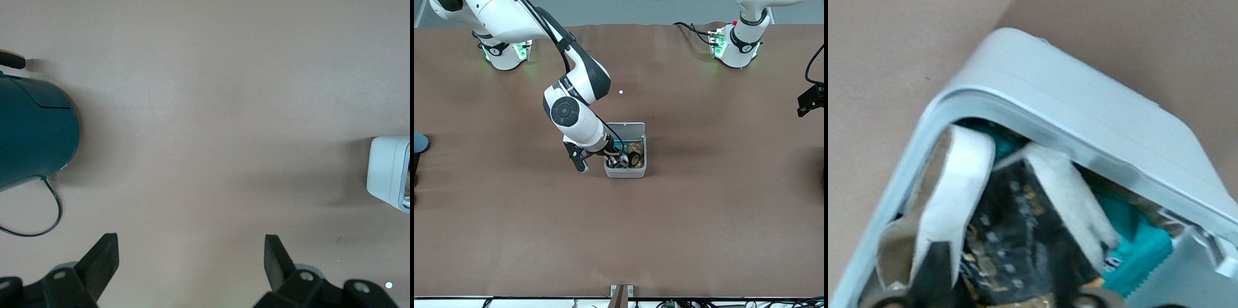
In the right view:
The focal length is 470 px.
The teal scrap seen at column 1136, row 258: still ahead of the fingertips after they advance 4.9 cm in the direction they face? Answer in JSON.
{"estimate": false}
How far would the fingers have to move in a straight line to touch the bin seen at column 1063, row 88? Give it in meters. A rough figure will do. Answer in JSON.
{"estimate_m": 0.09}
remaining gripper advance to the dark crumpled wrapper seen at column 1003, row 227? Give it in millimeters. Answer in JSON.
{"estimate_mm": 17}
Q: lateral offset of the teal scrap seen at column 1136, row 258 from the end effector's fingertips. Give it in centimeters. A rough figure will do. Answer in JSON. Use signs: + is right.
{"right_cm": 6}
